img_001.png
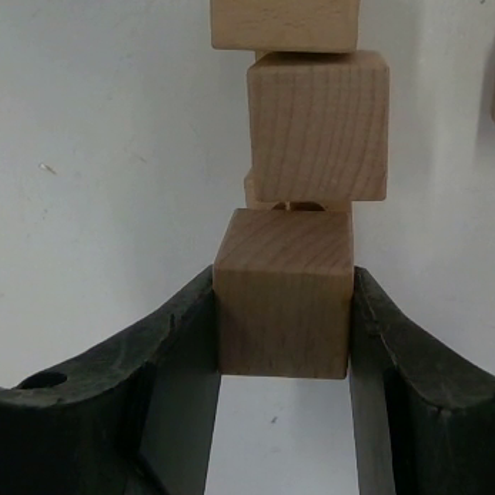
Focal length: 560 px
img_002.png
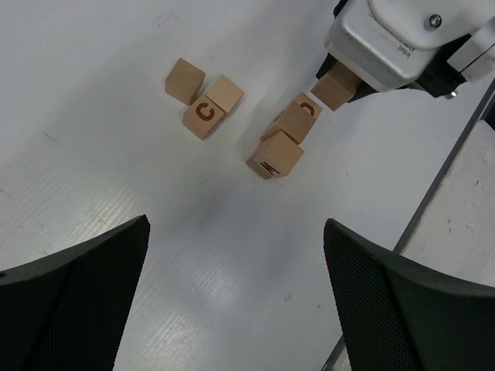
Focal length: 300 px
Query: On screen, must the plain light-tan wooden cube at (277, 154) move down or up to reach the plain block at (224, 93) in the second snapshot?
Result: up
